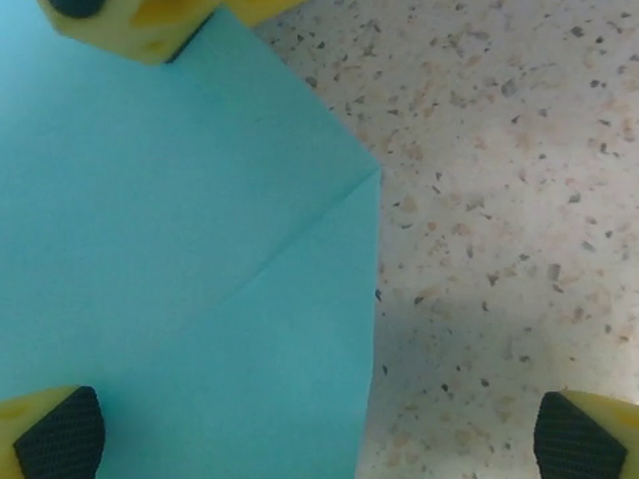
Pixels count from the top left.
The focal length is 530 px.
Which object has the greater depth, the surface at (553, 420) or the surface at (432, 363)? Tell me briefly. My answer is the surface at (432, 363).
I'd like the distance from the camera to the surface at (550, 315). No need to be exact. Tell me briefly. The camera is 112mm from the surface at (550, 315).
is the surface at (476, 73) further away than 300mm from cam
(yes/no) no
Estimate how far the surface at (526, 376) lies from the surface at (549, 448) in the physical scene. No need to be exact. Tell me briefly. That's roughly 25mm.
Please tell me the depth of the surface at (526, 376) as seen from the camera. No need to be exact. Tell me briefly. About 113mm from the camera.
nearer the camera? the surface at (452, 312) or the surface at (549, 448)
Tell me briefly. The surface at (549, 448) sits closer.
